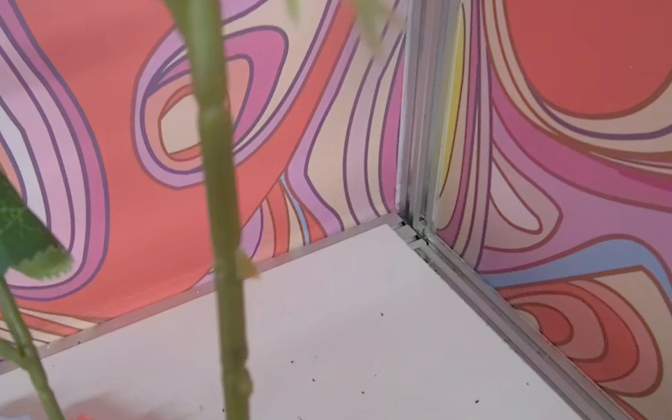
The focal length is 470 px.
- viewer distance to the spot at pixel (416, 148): 0.597 m.
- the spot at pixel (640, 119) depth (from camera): 0.384 m.
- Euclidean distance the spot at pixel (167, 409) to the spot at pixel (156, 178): 0.219 m.
